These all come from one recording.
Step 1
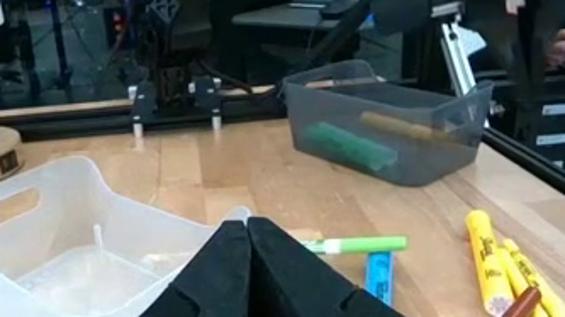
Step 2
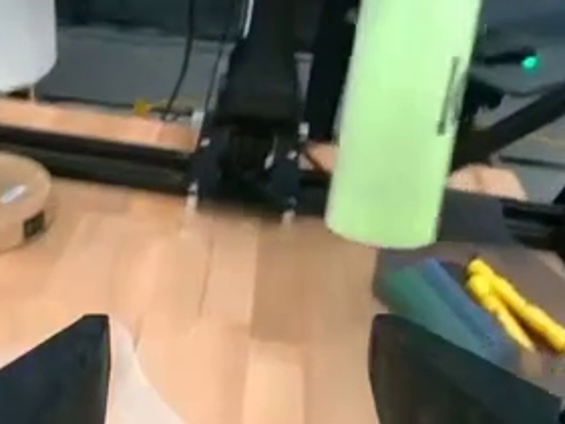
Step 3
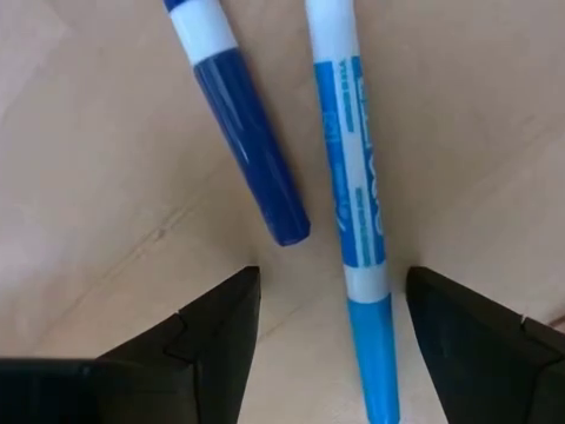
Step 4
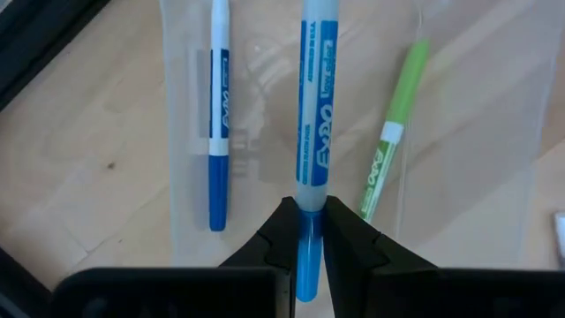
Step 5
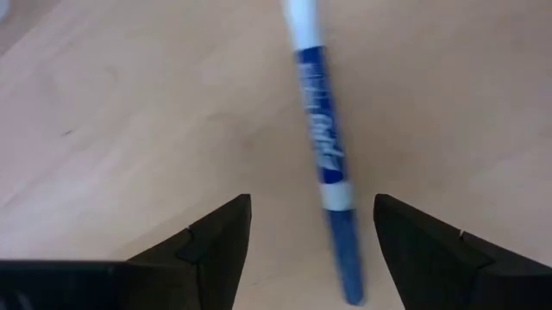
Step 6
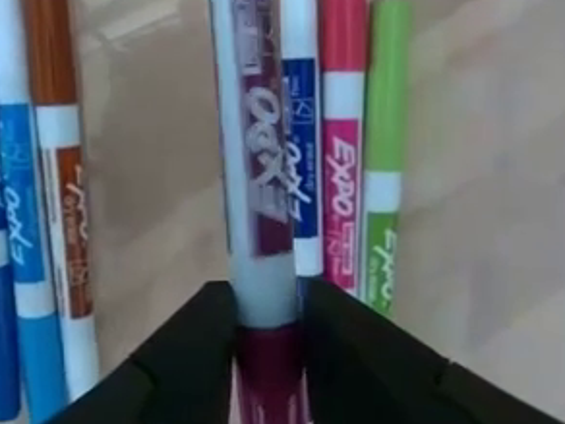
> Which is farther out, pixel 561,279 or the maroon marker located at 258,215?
pixel 561,279
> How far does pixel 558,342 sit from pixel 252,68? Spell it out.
seven inches
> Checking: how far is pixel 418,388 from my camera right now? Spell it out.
three inches
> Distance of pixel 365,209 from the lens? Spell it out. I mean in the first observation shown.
twenty-one inches
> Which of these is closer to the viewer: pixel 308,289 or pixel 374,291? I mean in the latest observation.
pixel 308,289
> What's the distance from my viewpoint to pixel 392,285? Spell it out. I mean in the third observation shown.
four inches
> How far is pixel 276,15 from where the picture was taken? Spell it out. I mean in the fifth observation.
four inches
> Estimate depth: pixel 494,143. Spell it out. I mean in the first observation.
twenty-seven inches
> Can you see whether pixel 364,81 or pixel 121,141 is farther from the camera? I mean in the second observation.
pixel 121,141
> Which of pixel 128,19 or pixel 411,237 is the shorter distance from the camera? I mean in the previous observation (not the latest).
pixel 411,237
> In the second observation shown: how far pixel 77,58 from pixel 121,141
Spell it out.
ninety-seven inches
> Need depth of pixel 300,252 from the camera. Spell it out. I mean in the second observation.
twenty-seven inches
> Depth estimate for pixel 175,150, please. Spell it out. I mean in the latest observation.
seven inches
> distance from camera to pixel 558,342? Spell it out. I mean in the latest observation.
nine inches
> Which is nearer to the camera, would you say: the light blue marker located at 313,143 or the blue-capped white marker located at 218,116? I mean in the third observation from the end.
the light blue marker
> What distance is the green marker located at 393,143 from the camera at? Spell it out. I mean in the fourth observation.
seven inches
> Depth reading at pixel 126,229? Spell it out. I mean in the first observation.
seventeen inches
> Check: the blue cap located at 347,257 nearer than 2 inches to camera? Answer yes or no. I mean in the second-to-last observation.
no
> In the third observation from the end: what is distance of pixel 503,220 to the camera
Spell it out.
seven inches
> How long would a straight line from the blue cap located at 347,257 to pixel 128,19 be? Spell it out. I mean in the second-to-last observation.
five inches
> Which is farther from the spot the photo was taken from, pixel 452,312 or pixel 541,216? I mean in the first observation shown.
pixel 541,216
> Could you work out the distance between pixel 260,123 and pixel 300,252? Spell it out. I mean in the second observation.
six inches
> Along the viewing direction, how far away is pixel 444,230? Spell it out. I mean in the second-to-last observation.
three inches
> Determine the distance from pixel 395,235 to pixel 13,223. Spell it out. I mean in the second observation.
twenty-two inches
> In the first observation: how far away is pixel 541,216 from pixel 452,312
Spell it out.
seven inches
